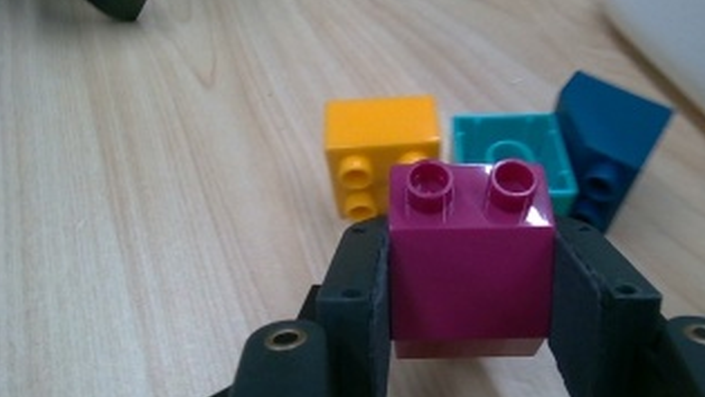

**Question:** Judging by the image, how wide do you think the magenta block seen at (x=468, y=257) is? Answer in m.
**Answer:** 0.029 metres.

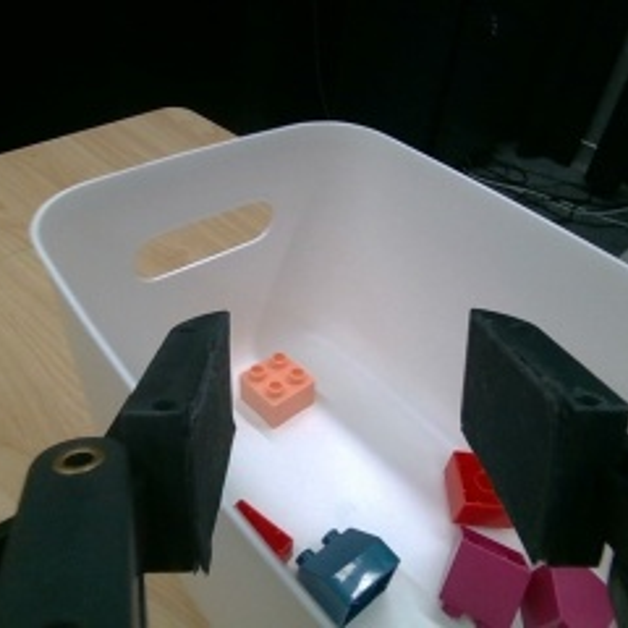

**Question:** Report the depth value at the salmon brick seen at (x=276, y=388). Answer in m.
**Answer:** 0.318 metres.

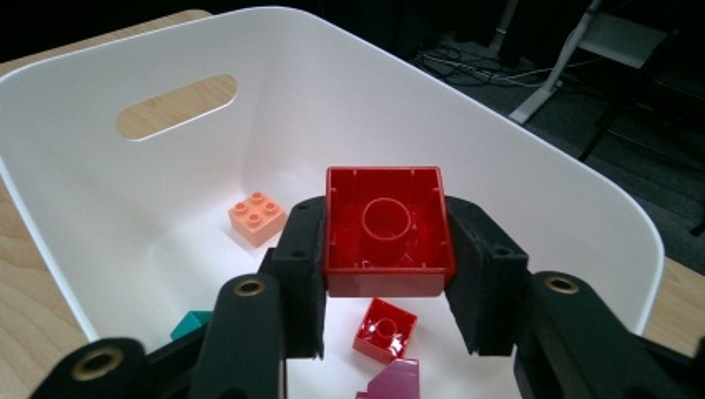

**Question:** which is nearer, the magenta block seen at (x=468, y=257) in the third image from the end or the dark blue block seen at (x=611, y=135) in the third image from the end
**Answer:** The magenta block.

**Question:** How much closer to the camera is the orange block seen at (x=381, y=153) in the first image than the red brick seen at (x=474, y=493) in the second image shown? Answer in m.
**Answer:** 0.145 metres.

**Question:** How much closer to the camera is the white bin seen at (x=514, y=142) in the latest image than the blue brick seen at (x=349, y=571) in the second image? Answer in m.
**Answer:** 0.066 metres.

